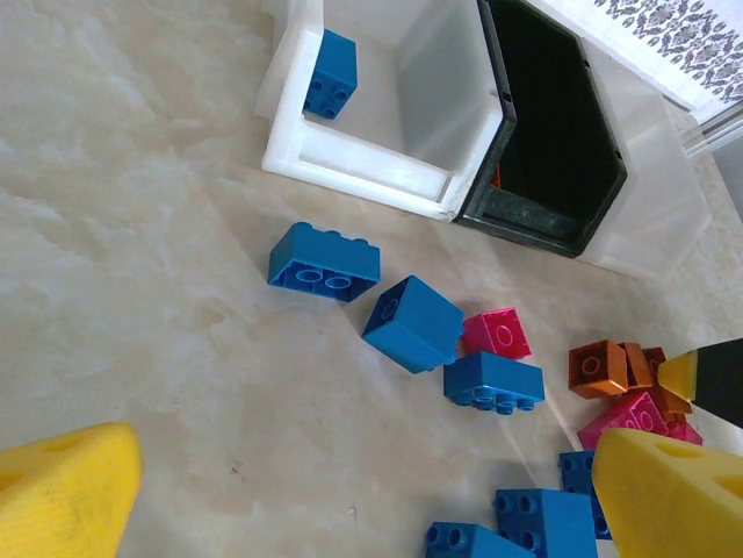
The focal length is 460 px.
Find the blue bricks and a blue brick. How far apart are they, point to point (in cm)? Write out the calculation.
Blue bricks: at (413, 322), depth ≈ 22.9 cm
Blue brick: at (331, 73), depth ≈ 26.5 cm
Gap in the image plane ≈ 14.8 cm
Depth gap = 26.5 - 22.9 = 3.6 cm
Total distance = sqrt(gap in the image plane^2 + depth gap^2) = sqrt(14.8^2 + 3.6^2) = 15.2 cm
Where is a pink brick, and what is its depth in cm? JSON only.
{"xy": [497, 334], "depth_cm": 27.1}
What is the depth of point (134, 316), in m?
0.193
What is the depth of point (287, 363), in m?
0.220
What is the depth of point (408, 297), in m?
0.233
